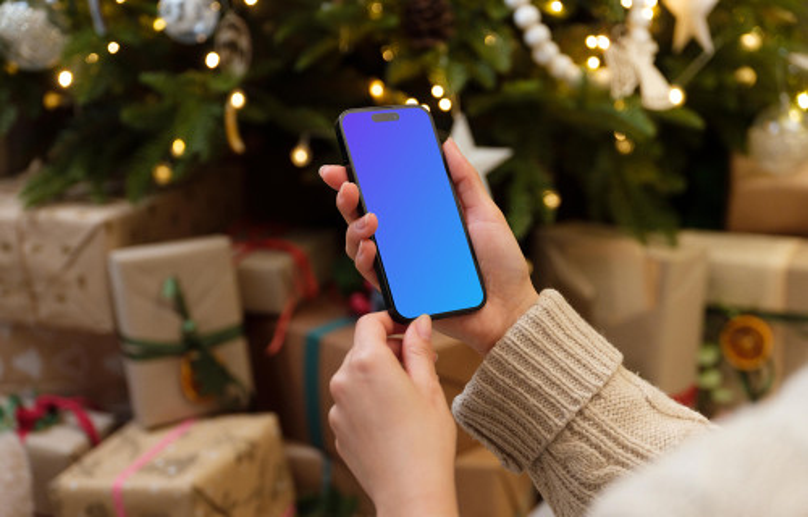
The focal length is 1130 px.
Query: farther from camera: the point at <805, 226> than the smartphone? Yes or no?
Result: yes
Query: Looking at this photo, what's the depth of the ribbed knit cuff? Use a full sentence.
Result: The ribbed knit cuff sits 0.699m from the camera.
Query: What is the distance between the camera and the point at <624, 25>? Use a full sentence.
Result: In this image, the depth of the point at <624, 25> is roughly 0.973m.
